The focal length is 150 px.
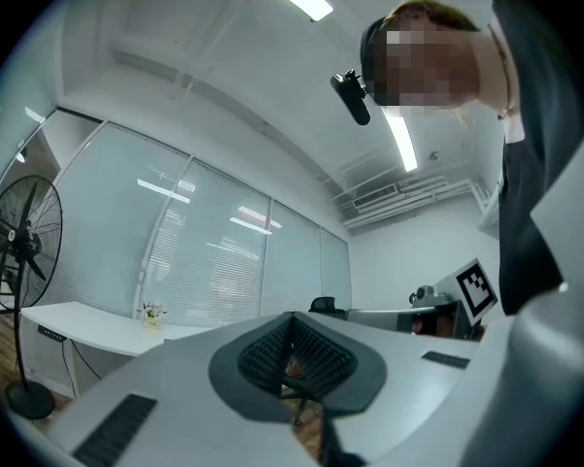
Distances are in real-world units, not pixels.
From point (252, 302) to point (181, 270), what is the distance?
70.5 centimetres

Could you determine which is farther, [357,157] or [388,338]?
[357,157]

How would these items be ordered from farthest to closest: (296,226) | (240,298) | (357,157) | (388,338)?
1. (357,157)
2. (296,226)
3. (240,298)
4. (388,338)

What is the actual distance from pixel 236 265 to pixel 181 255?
50.0 cm

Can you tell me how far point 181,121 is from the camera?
3.948ft

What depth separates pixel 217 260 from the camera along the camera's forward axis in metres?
1.203

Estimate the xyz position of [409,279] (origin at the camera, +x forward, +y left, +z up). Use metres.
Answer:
(2.147, -2.113, -0.803)

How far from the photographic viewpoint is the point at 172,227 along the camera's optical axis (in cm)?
101.0

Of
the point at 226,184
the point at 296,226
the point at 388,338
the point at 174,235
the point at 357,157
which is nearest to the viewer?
the point at 388,338

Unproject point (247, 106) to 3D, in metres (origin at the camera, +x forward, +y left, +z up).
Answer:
(1.603, 0.603, 1.754)

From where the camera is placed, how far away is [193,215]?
1167 millimetres

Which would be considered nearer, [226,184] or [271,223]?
[226,184]

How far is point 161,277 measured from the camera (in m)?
0.856

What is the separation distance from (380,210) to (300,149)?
1803 mm

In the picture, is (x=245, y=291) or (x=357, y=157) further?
(x=357, y=157)

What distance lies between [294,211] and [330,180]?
127.1 centimetres

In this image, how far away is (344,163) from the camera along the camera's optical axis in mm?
2467

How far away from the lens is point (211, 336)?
2.64 inches

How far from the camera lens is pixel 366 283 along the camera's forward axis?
101.93 inches

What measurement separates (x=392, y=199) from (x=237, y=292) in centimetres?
281.4

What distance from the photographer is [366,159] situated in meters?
2.264

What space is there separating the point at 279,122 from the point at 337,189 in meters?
1.900

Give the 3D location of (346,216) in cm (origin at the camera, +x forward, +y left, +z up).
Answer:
(341.1, -131.4, 40.5)
